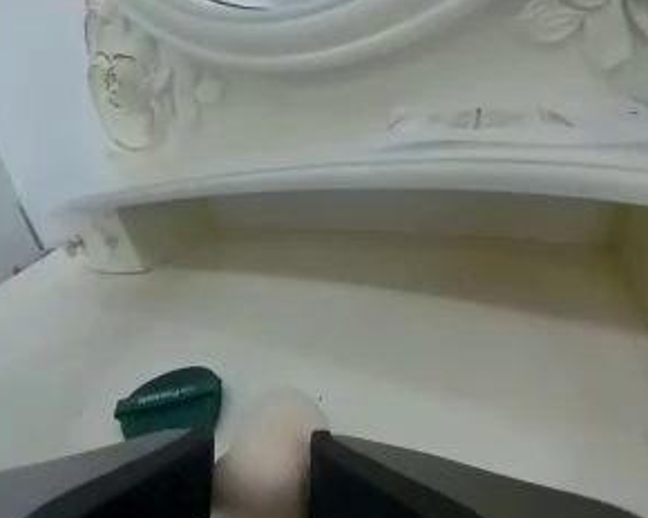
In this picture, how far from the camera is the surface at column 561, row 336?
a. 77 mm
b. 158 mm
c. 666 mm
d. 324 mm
b. 158 mm
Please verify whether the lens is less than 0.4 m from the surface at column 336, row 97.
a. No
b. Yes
b. Yes
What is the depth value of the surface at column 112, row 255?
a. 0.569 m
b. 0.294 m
b. 0.294 m
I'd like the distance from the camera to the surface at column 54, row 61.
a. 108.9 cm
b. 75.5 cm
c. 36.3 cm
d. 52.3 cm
c. 36.3 cm
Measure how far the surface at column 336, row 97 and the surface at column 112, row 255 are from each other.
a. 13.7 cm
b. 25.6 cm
b. 25.6 cm
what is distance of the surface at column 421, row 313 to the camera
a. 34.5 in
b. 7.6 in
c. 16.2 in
b. 7.6 in
